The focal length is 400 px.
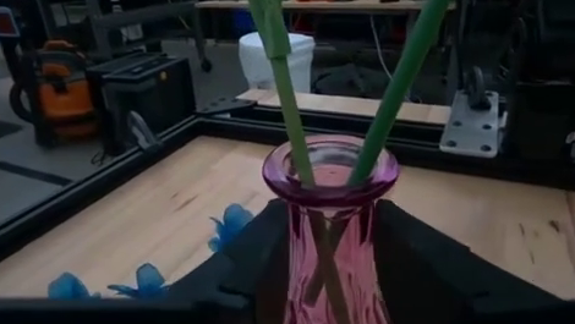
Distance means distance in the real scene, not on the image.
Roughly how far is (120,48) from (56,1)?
624 mm

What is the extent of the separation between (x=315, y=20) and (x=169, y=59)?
118.1cm

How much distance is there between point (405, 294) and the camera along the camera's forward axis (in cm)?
8.2

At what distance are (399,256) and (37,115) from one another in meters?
2.858

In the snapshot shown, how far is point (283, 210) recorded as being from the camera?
9.8 centimetres

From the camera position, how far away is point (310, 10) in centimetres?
240.5

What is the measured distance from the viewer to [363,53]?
284.9 centimetres

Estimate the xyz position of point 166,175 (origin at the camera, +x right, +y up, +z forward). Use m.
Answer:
(-0.121, -0.013, 0.405)

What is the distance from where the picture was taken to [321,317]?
101 mm

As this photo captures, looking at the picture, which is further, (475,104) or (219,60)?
(219,60)

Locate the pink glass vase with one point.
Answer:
(328,259)

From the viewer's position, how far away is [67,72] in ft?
7.856

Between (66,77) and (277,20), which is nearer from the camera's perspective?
(277,20)

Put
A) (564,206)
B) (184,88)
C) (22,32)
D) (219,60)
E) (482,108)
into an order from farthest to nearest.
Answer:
(219,60) > (22,32) > (184,88) > (482,108) > (564,206)

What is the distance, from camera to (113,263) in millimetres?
292

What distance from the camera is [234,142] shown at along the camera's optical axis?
46.7 cm

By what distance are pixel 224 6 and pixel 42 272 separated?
110.83 inches

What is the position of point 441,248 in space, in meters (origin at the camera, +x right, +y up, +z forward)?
(0.030, -0.017, 0.076)
